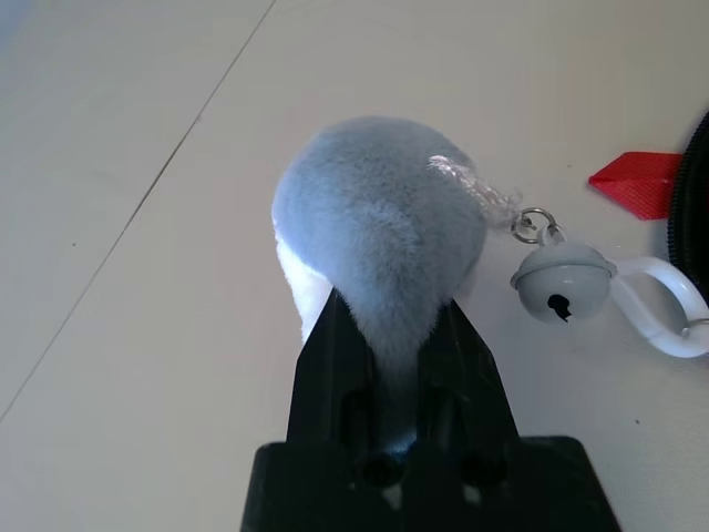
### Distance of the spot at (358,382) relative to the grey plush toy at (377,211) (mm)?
approximately 39 millimeters

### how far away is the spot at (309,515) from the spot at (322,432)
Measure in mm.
approximately 17 millimeters

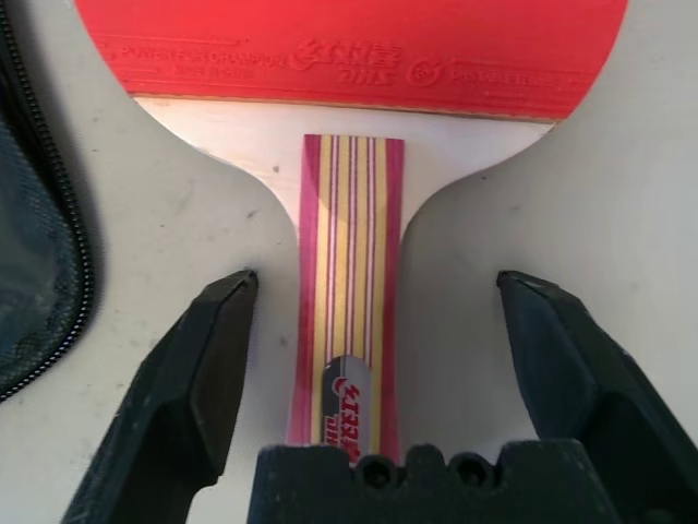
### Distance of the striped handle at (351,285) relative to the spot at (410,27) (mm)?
approximately 60 millimeters

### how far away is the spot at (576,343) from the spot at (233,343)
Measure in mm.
approximately 70 millimeters

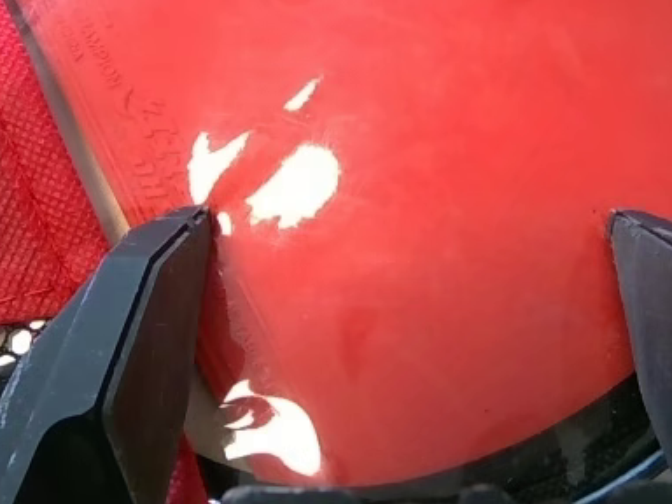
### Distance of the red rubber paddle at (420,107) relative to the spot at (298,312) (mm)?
approximately 42 millimeters

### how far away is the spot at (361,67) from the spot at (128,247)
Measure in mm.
approximately 54 millimeters

